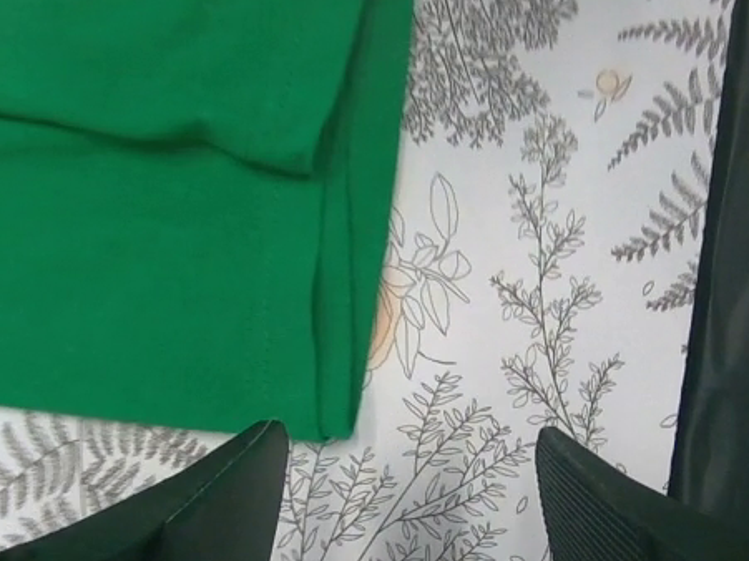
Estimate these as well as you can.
left or right of the jaws: the green cloth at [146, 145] left
distance from camera to the green cloth? [centimetres] 19.4
